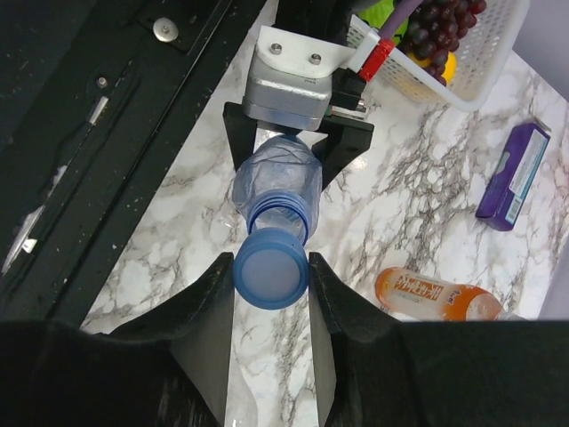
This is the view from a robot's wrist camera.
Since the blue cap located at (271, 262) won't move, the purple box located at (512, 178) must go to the left in the image to meet it.
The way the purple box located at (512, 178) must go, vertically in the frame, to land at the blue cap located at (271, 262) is down.
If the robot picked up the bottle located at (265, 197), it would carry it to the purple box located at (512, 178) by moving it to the right in the frame.
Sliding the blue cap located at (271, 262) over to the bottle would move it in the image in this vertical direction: up.
